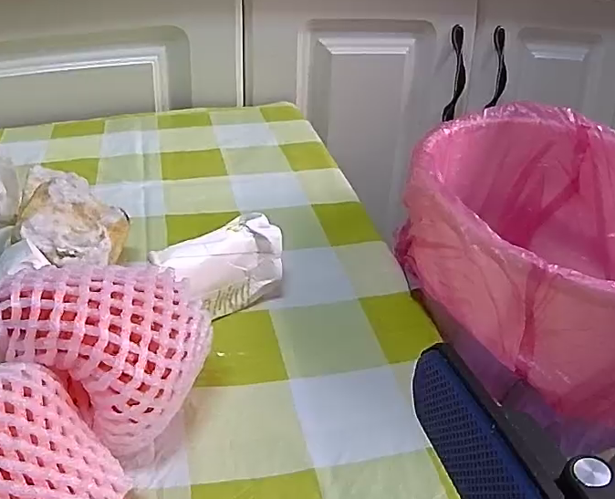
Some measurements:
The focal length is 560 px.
far object point (224, 428) vs point (85, 345) = Point (224, 428).
camera range to point (605, 433) = 28.8 centimetres.
depth reading for point (282, 195) = 44.6 centimetres.
point (83, 123) z-depth = 54.8 centimetres.
depth reading for point (527, 243) = 47.6 centimetres.
